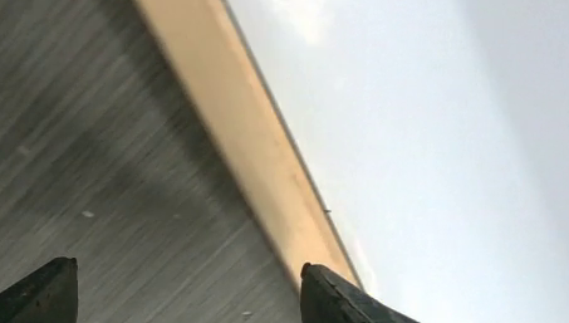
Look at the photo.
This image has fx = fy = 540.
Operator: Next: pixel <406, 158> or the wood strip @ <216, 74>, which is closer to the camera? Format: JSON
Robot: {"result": "wood strip @ <216, 74>"}
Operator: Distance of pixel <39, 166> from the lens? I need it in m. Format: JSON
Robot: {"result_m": 0.144}
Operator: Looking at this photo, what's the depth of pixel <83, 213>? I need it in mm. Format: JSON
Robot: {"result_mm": 154}
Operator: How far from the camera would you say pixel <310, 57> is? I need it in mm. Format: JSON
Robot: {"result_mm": 164}
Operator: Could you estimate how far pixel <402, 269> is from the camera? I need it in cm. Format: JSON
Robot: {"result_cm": 21.3}
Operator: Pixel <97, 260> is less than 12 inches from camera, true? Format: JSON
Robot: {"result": true}
